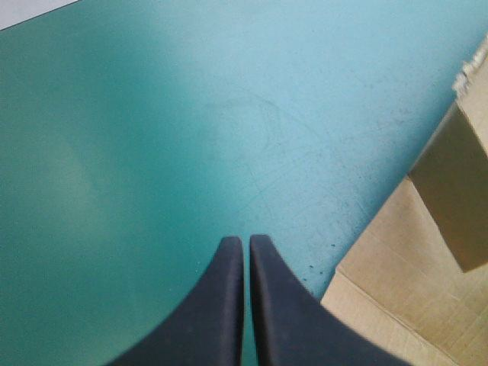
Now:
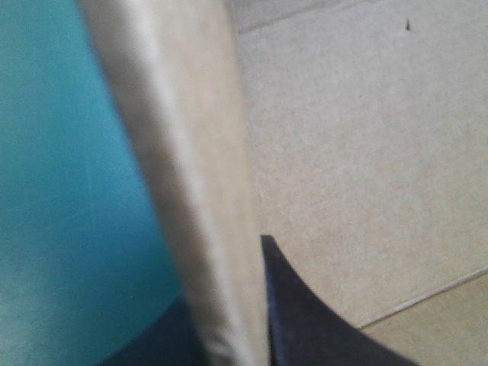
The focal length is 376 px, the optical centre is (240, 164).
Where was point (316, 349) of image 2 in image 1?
on the gripper
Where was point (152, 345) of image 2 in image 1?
on the gripper
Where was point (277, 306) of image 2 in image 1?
on the gripper
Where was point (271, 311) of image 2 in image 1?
on the gripper
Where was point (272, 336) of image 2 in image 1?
on the gripper
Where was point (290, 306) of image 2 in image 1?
on the gripper
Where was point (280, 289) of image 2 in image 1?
on the gripper
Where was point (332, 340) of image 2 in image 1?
on the gripper
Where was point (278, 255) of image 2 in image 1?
on the gripper
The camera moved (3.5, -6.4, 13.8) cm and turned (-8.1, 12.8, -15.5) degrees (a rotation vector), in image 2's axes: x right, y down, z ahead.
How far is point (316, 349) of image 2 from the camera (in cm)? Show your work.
Match in image 1: it moves with the camera, so can't triangulate
Depth by eye ≈ 6.1 cm
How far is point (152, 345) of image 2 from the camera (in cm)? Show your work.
Match in image 1: it moves with the camera, so can't triangulate
Depth by eye ≈ 6.5 cm
